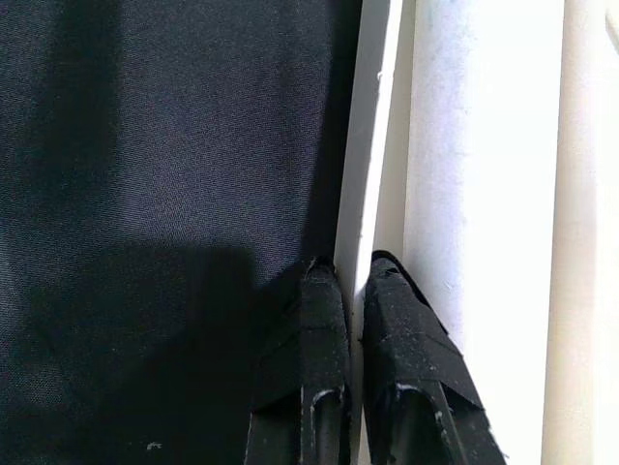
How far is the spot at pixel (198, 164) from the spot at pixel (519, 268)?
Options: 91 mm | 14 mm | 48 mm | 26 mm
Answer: 91 mm
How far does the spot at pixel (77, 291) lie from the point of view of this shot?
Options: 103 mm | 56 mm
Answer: 103 mm
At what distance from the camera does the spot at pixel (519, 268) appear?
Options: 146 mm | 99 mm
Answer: 99 mm
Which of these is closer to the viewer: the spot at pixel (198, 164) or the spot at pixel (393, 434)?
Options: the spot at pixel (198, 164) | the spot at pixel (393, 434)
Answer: the spot at pixel (393, 434)
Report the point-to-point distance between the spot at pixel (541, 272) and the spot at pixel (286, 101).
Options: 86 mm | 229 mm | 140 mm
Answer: 86 mm
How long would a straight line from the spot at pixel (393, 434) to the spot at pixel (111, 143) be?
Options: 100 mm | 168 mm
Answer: 100 mm
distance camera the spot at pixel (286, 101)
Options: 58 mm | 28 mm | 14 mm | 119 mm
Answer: 119 mm
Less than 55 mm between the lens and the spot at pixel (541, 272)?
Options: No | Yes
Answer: No
